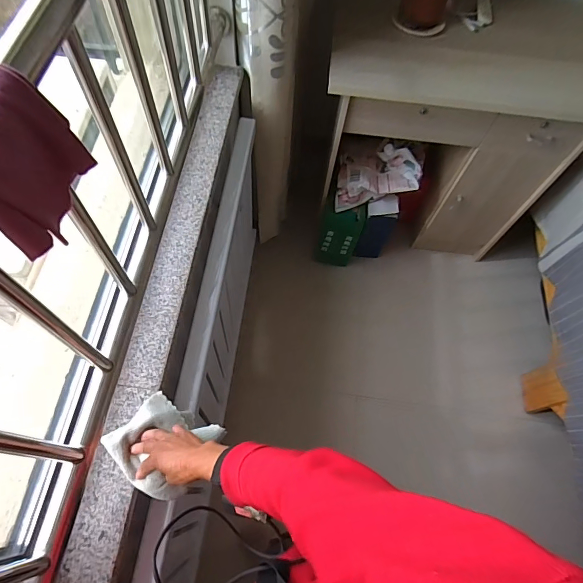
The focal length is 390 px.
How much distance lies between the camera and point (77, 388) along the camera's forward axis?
64.6 cm

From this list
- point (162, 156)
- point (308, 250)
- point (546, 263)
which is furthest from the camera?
point (308, 250)

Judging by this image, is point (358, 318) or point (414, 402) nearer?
point (414, 402)

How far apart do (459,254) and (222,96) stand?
3.650 ft

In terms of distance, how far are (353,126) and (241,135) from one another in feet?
1.111

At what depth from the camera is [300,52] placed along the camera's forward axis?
131.4cm

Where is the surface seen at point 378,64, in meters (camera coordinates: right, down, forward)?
(0.224, -0.586, 1.072)

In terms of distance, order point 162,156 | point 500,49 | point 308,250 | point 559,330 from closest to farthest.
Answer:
point 162,156, point 500,49, point 559,330, point 308,250

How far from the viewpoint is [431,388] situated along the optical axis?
4.585ft

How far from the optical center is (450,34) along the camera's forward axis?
3.649ft

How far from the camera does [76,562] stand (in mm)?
554

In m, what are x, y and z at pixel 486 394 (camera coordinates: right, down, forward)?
(0.723, 0.387, 1.461)

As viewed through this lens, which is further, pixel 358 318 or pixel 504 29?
pixel 358 318

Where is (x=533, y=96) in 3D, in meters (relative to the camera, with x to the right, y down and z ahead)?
(0.638, -0.512, 1.098)

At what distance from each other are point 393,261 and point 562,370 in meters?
0.674

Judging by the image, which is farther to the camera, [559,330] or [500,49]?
[559,330]

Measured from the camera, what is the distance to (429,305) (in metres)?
1.504

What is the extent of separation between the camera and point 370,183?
138.8cm

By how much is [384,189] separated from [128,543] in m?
1.226

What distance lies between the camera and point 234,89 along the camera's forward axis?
105.2cm

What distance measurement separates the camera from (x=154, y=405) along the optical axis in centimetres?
65.7

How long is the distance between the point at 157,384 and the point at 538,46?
1274 millimetres

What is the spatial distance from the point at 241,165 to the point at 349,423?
36.53 inches
